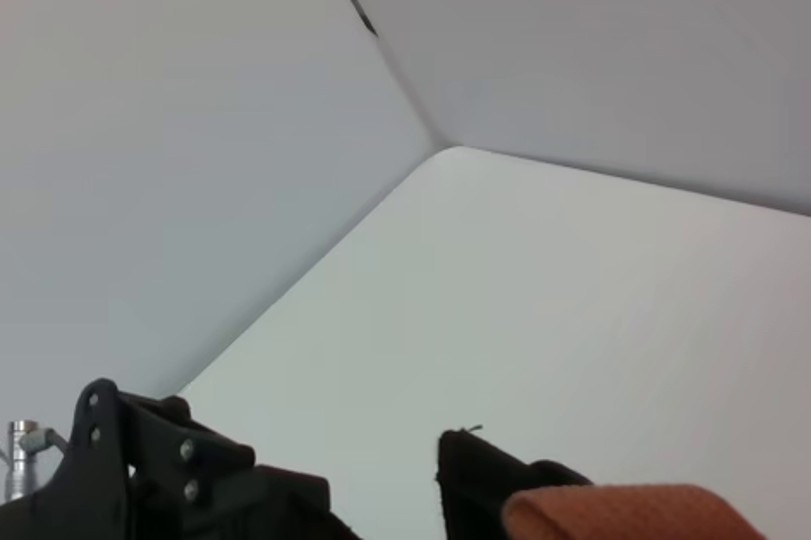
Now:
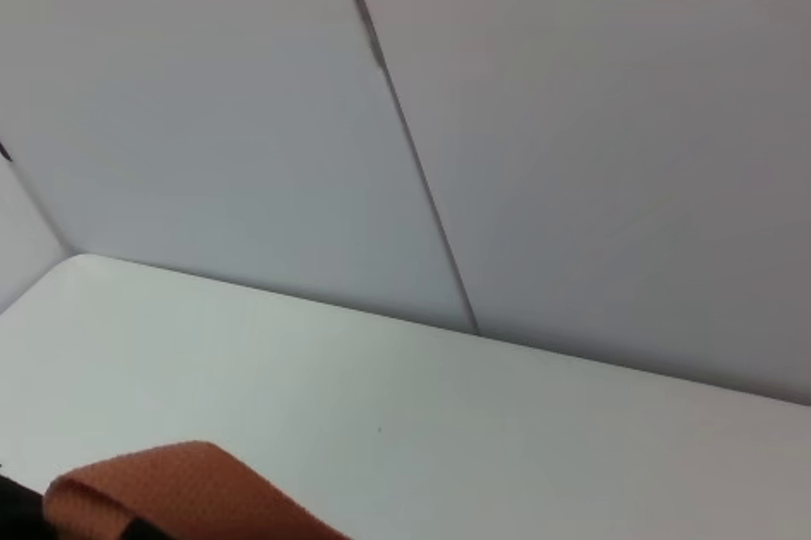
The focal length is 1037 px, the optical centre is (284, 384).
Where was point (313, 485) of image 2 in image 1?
[723, 422]
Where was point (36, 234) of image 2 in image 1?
[405, 125]
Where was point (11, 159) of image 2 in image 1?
[383, 45]
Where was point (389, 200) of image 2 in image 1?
out of view
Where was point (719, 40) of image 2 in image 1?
out of view
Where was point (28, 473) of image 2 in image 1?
[394, 383]
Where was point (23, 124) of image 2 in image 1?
[398, 7]
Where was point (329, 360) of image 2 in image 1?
[746, 271]
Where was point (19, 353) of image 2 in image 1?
[386, 253]
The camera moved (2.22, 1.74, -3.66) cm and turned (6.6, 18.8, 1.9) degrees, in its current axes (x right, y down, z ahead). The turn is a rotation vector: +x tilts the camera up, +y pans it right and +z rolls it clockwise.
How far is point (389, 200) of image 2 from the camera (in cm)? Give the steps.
In image 1: out of view, so can't triangulate
Depth ≈ 53.7 cm
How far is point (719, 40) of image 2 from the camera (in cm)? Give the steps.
In image 1: out of view, so can't triangulate
Depth ≈ 34.6 cm
